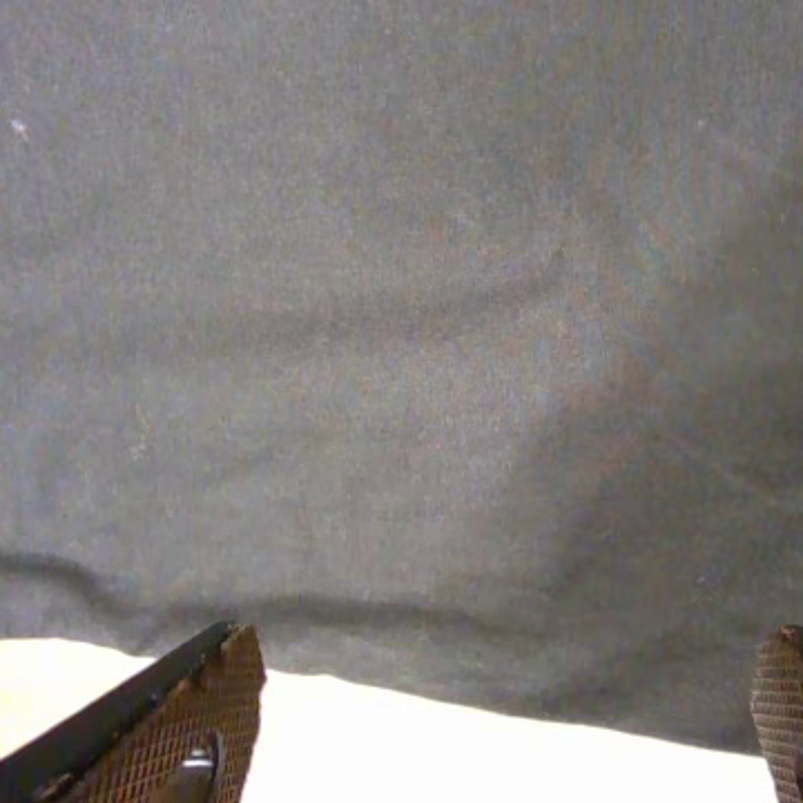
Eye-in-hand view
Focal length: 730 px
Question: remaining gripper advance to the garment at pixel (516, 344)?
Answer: around 88 millimetres

